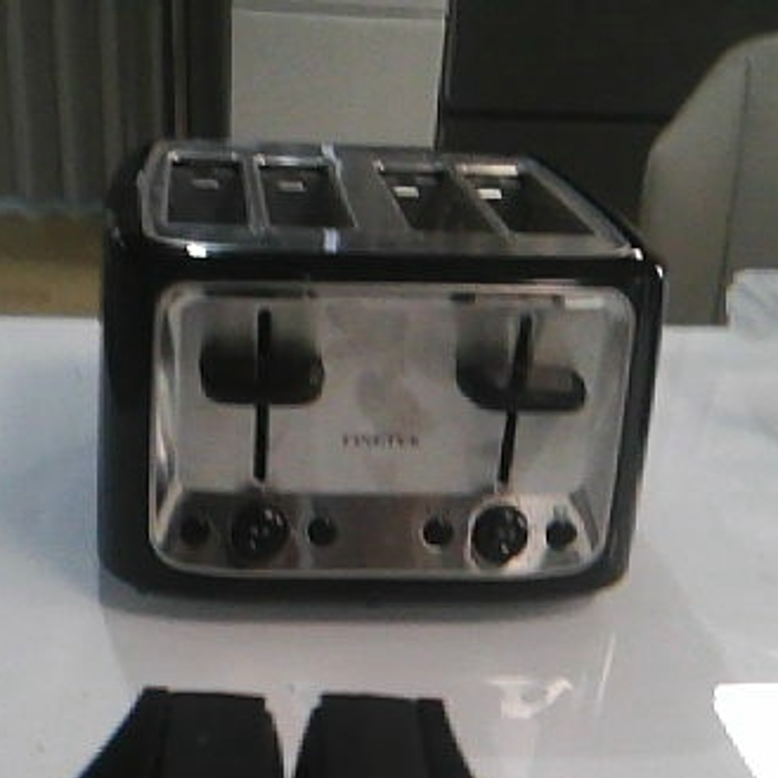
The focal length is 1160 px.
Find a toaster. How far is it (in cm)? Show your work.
Location: (377, 353)
Endpoints: (103, 363), (651, 380)
Span in pixels = sqrt((651 - 103)**2 + (380 - 363)**2) = 548 px
Actual span ~ 24.3 cm
Distance from the camera = focal length * actual span / span in pixels = 1160 * 24.3 / 548 = 51.4 cm
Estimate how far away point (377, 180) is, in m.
0.62
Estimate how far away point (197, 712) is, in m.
0.11
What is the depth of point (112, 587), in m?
0.57
